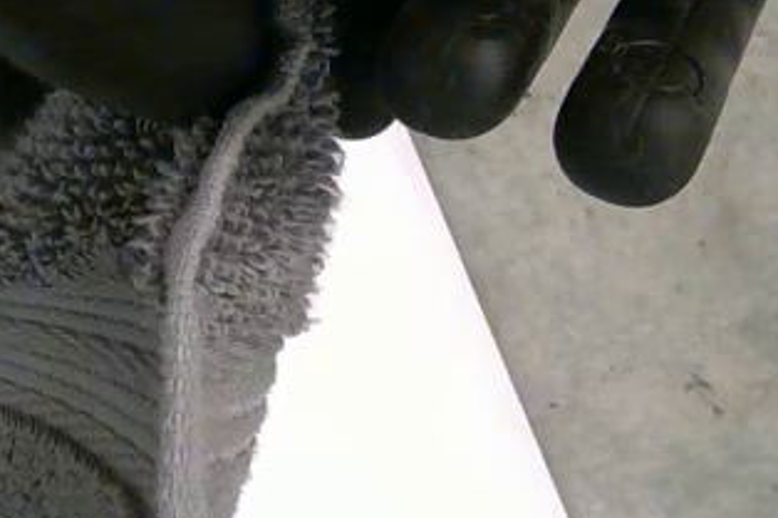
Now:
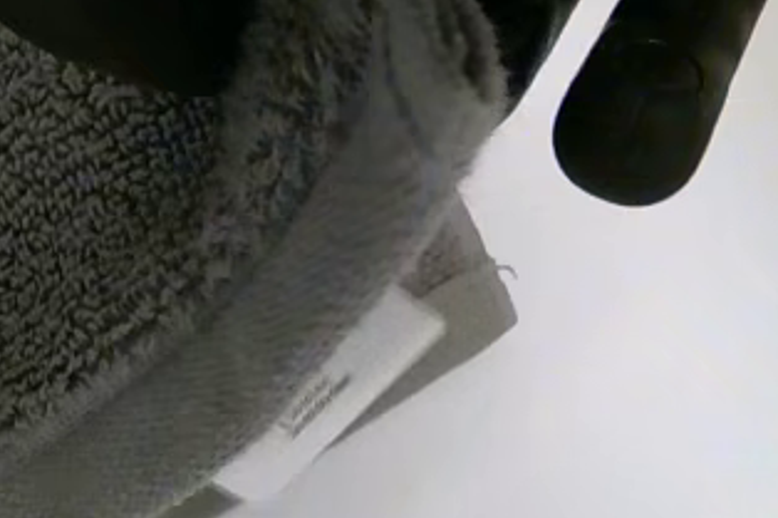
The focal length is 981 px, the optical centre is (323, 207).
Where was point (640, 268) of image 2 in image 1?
out of view
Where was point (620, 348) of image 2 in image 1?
out of view
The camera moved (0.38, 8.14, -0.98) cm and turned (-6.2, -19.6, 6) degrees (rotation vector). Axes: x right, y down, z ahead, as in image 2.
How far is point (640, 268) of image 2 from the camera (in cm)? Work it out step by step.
Match in image 1: out of view, so can't triangulate
Depth ≈ 32.5 cm
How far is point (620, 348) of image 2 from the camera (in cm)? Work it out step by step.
Match in image 1: out of view, so can't triangulate
Depth ≈ 30.1 cm
